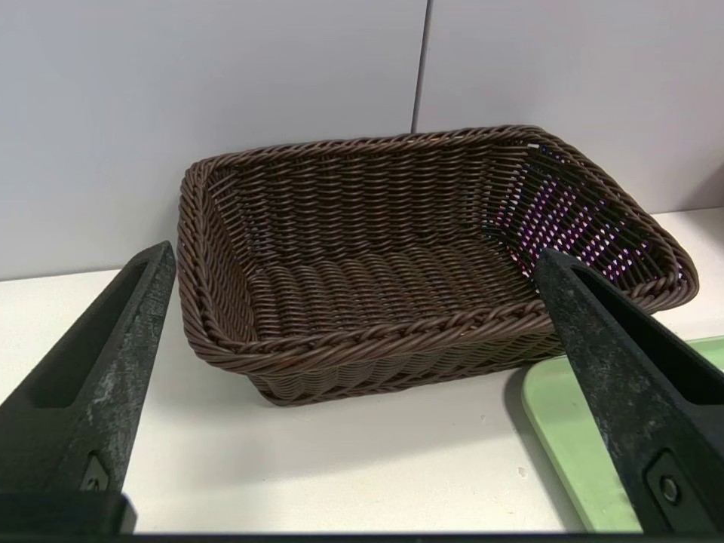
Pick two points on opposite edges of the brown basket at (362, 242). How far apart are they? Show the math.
Physical size: about 18.7 cm
Edge pixels: (417, 134), (451, 379)
Size in the image = sqrt((451 - 417)^2 + (379 - 134)^2) = 247 px
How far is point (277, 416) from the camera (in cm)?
32.4
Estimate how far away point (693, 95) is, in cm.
40.6
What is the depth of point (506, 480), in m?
0.290
